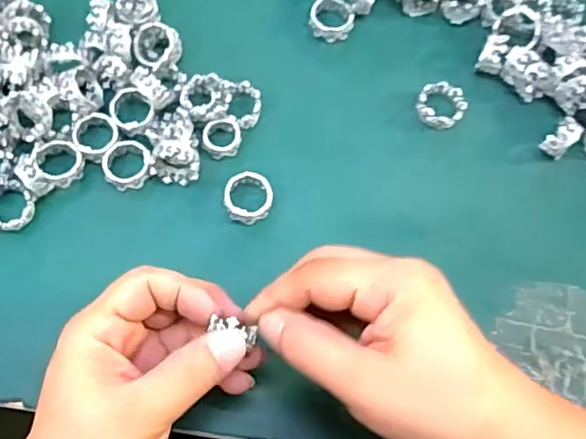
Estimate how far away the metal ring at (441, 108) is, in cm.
34.9
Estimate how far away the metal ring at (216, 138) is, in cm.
34.0
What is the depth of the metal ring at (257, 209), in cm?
32.7
